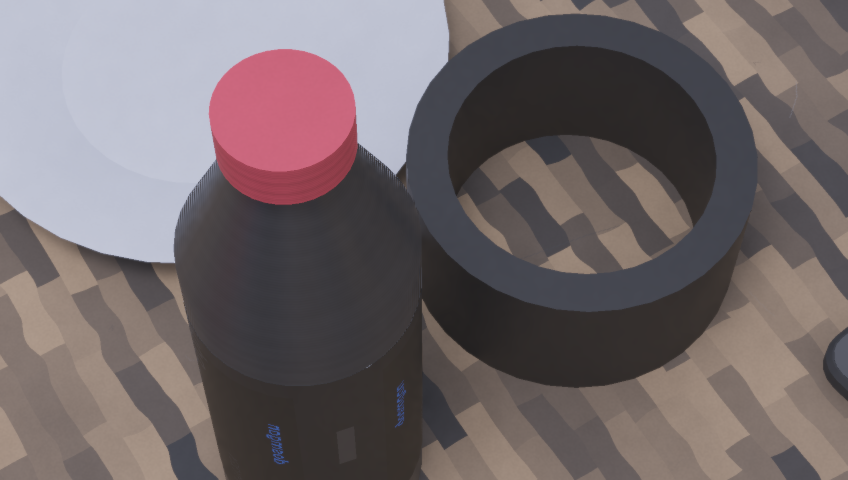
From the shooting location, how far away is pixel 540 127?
58.9 cm

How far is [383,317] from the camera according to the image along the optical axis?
42.3 cm

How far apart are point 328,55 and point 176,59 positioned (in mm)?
49

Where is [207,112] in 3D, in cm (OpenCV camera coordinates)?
(-6.8, -4.0, 59.4)

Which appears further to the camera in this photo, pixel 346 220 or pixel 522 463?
pixel 522 463

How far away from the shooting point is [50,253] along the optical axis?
57.4 centimetres

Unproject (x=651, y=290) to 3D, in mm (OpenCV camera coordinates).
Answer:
(62, 14, 513)

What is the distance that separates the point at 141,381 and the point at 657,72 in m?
0.17

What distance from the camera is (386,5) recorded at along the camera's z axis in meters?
0.60

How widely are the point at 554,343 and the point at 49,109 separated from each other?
0.591 feet

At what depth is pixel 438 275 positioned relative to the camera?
21.12 inches

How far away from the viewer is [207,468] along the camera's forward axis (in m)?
0.54

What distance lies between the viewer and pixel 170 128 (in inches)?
23.28

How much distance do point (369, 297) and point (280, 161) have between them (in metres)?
0.05

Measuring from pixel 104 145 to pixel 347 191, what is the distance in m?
0.20

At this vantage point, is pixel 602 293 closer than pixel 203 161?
Yes

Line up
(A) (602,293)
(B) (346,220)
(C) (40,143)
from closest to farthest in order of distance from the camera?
(B) (346,220)
(A) (602,293)
(C) (40,143)

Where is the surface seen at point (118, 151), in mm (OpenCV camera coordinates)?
(-95, -27, 587)

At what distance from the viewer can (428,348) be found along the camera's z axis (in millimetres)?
558

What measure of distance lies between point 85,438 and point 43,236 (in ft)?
0.23

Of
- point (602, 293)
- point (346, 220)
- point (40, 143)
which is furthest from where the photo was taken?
point (40, 143)

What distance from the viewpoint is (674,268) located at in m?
0.52

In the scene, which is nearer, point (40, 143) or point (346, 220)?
point (346, 220)
